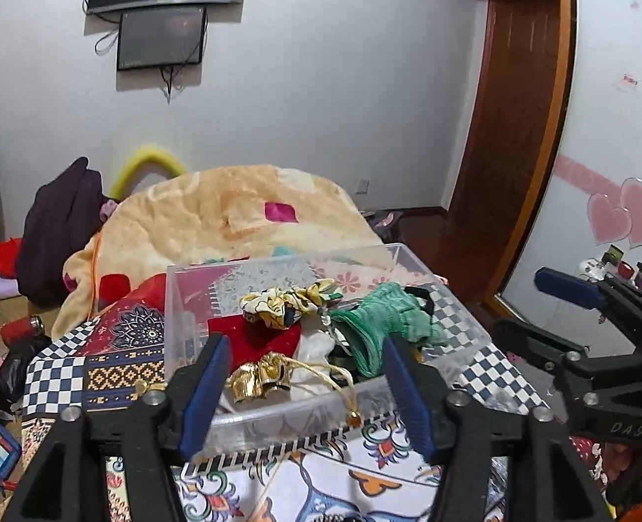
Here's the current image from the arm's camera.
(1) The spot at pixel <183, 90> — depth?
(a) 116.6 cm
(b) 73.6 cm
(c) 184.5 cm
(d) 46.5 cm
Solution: a
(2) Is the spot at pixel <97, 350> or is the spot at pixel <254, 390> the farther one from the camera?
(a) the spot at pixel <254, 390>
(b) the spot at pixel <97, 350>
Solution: b
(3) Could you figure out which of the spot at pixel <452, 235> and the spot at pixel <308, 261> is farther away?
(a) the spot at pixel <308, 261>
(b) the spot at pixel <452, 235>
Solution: b
